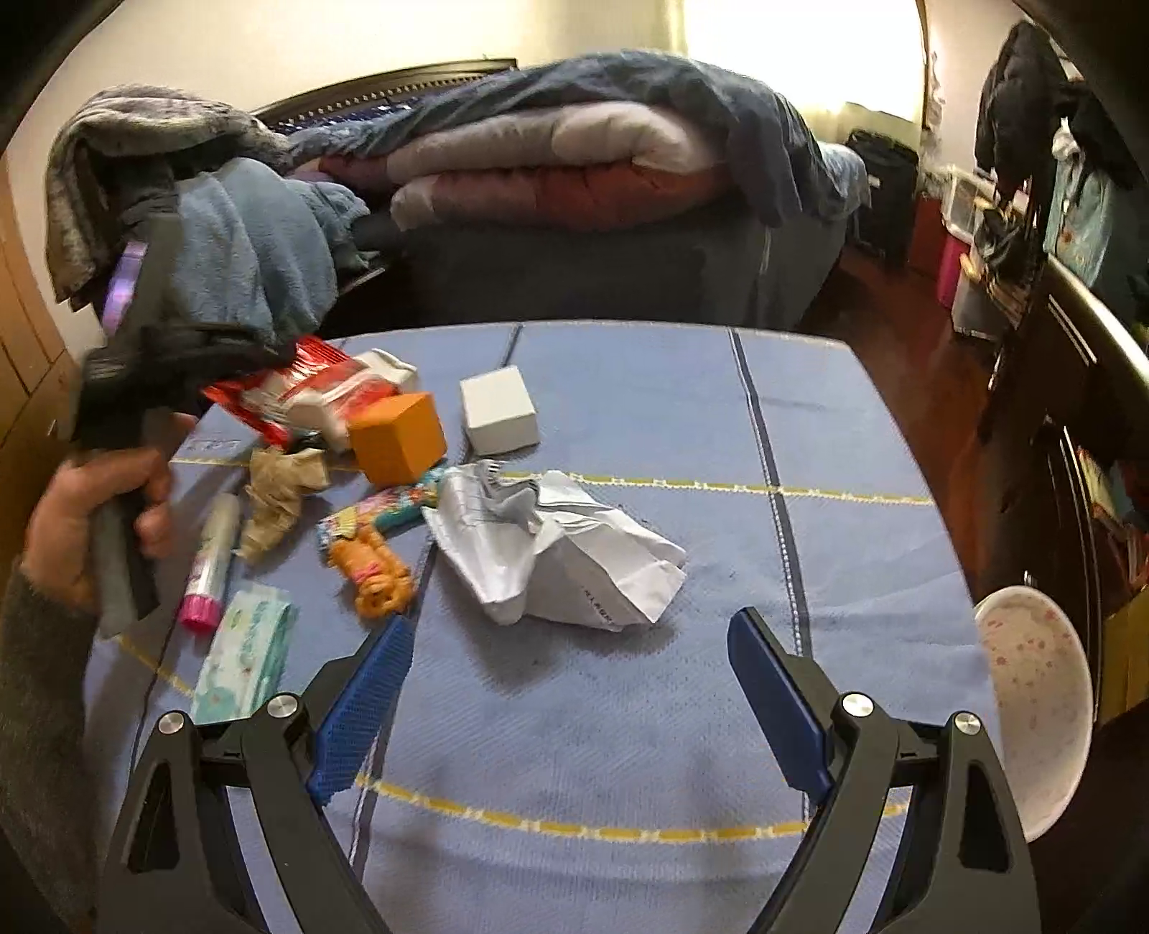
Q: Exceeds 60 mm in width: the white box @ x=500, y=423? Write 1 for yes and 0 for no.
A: 0
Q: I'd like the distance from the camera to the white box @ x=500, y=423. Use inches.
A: 9 in.
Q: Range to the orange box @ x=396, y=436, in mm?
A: Close to 200 mm.
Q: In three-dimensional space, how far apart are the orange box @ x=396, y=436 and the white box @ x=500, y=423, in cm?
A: It's about 5 cm.
